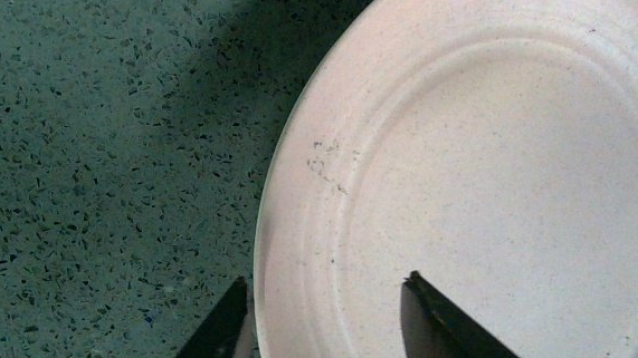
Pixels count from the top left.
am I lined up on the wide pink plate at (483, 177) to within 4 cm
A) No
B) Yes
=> A
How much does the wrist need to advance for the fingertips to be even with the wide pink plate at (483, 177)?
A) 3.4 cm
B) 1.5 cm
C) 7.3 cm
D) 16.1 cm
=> C
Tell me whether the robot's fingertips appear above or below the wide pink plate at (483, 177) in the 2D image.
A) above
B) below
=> B
